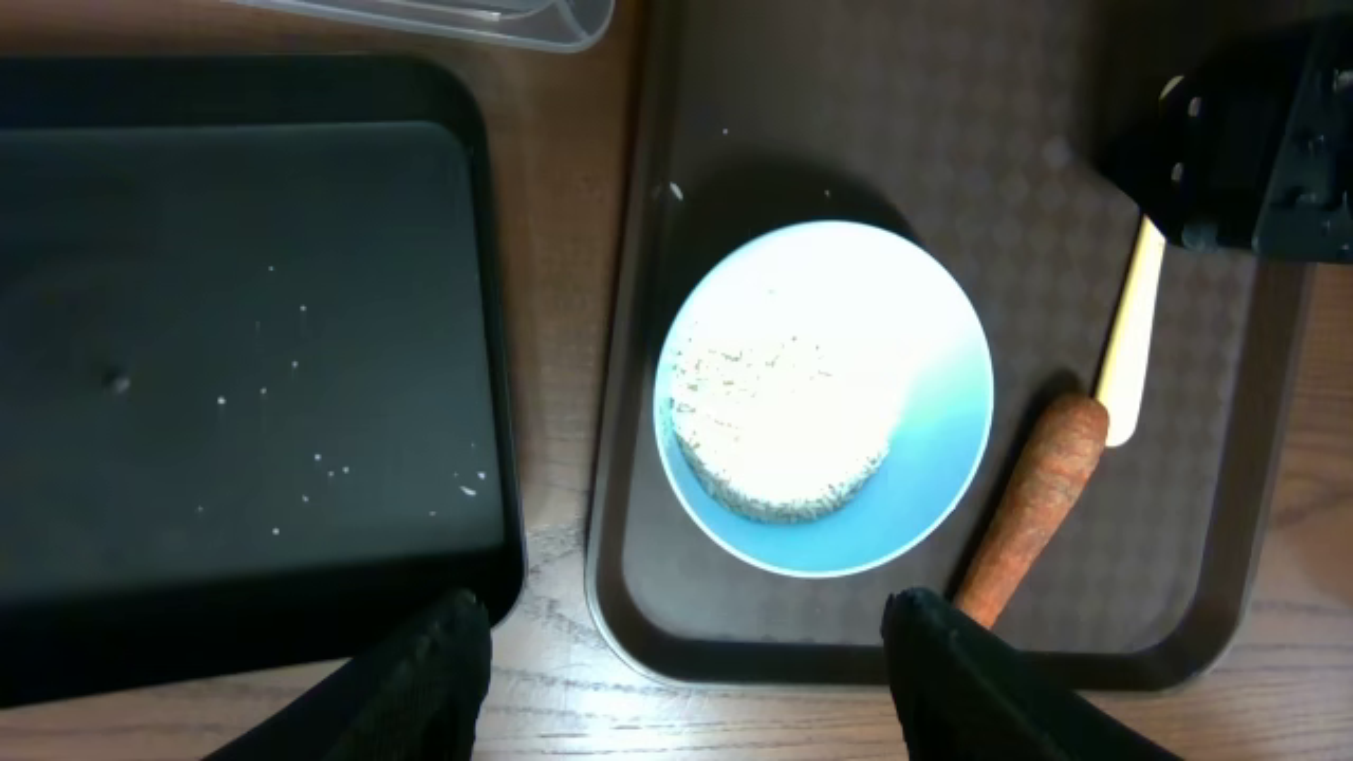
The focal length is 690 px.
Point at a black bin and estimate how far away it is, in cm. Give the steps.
Position in the image: (212, 318)
Edges: (257, 58), (262, 666)
Apparent span = sqrt((262 - 257)^2 + (666 - 58)^2) = 608 px
Physical span ≈ 21.6 cm
Depth = focal length * physical span / apparent span = 690 * 21.6 / 608 = 24.5 cm
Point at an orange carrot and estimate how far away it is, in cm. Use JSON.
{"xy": [1032, 508], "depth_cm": 27.4}
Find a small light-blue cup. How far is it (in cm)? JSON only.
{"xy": [823, 398], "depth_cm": 26.7}
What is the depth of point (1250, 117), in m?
0.203
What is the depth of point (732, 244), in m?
0.267
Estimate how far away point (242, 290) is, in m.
0.238
